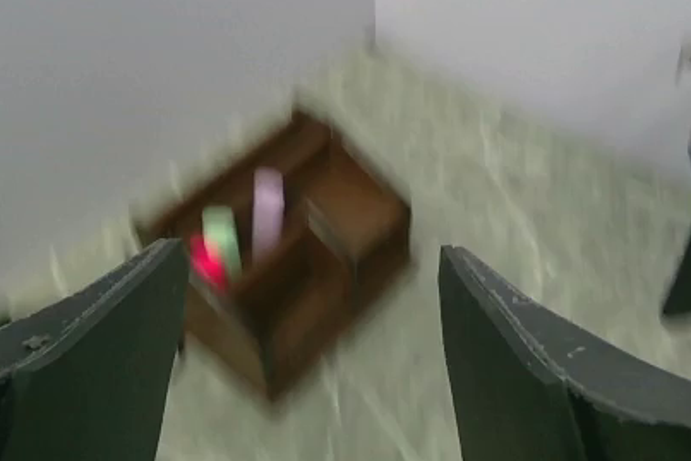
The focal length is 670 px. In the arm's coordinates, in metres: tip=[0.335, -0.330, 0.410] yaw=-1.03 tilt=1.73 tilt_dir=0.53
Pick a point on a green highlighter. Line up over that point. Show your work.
Green highlighter: pixel (222, 237)
Going straight down, the gripper lands: below the picture
Gap right in the picture ≈ -0.094 m
Gap up in the picture ≈ 0.253 m
Picture right, in the arm's axes = (cos(yaw), sin(yaw)) = (cos(-1.03), sin(-1.03)) = (0.515, -0.857)
Picture up, in the arm's axes = (-sin(yaw), cos(yaw)) = (0.857, 0.515)
Move = gap right × picture right + gap up × picture up = -0.094 × (0.515, -0.857) + 0.253 × (0.857, 0.515) = (0.168, 0.211) m
Goal = tip + move = (0.335, -0.330) + (0.168, 0.211) = (0.503, -0.119) m
Length of the move = √(0.168² + 0.211²) = 0.270 m
Lined up already (within 0.02 m)? 0.270 ≥ 0.02, so no
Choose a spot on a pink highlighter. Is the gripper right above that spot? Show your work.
Pink highlighter: pixel (266, 180)
Going straight down, the gripper lands: below the picture
Gap right in the picture ≈ -0.067 m
Gap up in the picture ≈ 0.321 m
Picture right, in the arm's axes = (cos(yaw), sin(yaw)) = (cos(-1.03), sin(-1.03)) = (0.515, -0.857)
Picture up, in the arm's axes = (-sin(yaw), cos(yaw)) = (0.857, 0.515)
Move = gap right × picture right + gap up × picture up = -0.067 × (0.515, -0.857) + 0.321 × (0.857, 0.515) = (0.241, 0.223) m
Goal = tip + move = (0.335, -0.330) + (0.241, 0.223) = (0.576, -0.107) m
Length of the move = √(0.241² + 0.223²) = 0.328 m
Lined up (within 0.02 m)? 0.328 ≥ 0.02, so no
